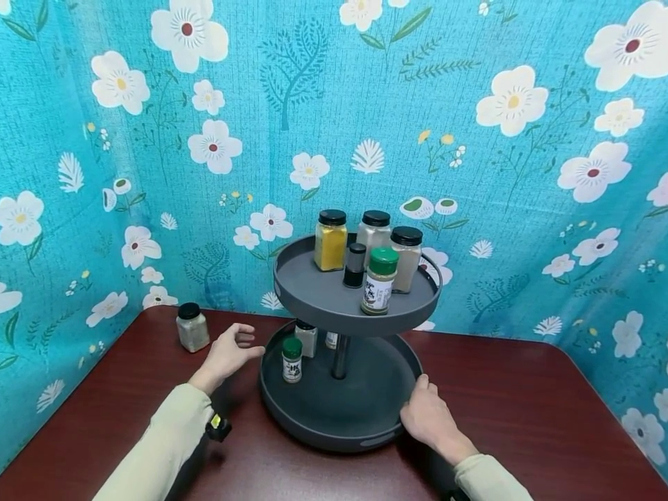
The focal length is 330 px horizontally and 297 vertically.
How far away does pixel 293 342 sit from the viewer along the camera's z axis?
1.916 feet

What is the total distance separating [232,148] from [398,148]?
0.287 meters

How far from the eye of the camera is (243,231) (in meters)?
0.682

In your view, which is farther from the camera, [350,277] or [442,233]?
[442,233]

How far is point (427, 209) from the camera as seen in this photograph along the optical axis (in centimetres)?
62.3

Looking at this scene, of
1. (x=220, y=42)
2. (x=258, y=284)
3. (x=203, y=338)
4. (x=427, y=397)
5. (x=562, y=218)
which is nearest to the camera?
(x=220, y=42)

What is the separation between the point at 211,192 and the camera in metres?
0.616

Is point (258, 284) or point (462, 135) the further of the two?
point (258, 284)

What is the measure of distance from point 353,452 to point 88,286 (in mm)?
530

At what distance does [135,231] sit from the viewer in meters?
0.670

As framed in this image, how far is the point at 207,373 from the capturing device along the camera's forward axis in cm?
46.3

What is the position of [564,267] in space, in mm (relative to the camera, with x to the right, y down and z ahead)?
(447, 36, 685)

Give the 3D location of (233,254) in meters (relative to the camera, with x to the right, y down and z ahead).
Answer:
(-0.224, 0.009, 0.716)

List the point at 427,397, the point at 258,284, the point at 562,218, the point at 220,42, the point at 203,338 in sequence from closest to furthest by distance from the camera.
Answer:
1. the point at 220,42
2. the point at 427,397
3. the point at 562,218
4. the point at 203,338
5. the point at 258,284

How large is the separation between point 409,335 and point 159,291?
624 mm

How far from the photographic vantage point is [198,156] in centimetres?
56.6

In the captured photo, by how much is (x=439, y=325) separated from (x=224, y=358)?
0.514 metres

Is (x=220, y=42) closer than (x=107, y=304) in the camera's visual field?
Yes

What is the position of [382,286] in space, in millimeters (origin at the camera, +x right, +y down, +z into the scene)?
(61, 51, 427)

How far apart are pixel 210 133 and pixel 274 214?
198 millimetres

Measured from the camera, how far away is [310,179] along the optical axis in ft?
1.932

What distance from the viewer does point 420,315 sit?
45.4 centimetres

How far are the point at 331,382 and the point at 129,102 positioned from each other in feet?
2.229
